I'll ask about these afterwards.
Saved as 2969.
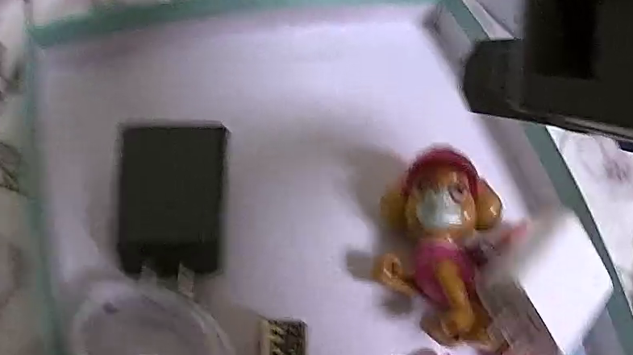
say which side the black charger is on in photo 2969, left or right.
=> Left
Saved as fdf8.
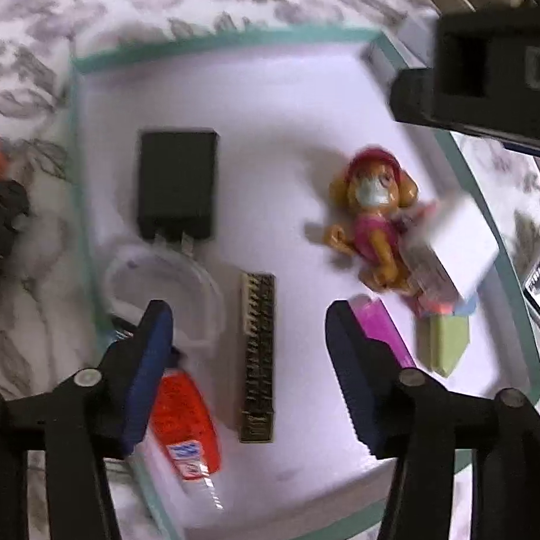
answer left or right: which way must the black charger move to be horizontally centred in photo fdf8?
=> Right
